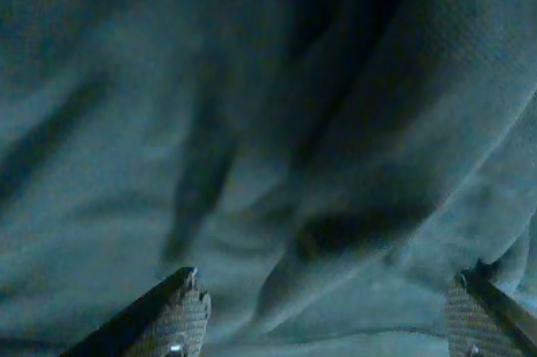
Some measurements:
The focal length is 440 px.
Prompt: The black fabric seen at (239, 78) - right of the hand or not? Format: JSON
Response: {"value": false}

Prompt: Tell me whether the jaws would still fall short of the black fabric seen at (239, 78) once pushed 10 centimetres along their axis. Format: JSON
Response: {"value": false}

